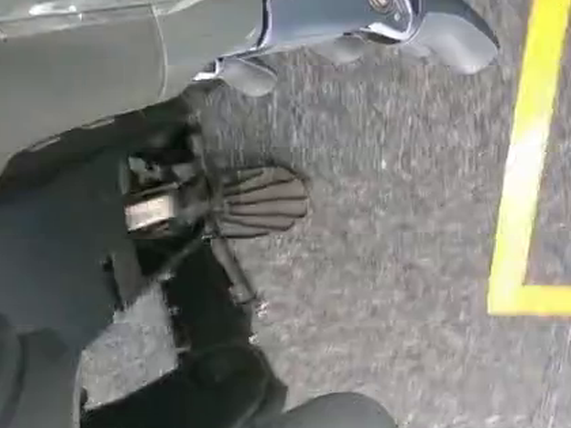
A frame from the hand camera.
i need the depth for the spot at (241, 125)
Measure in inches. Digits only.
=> 24.0
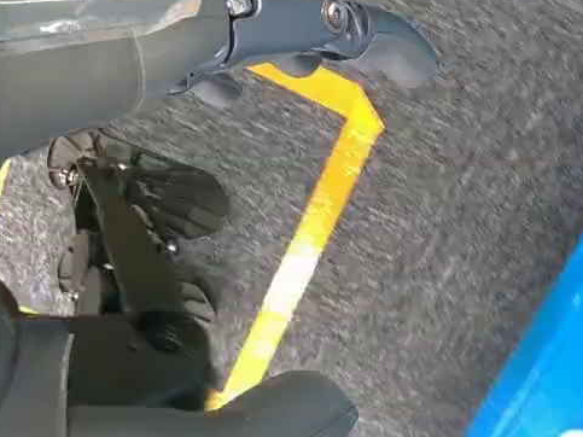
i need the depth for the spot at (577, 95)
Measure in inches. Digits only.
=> 20.8
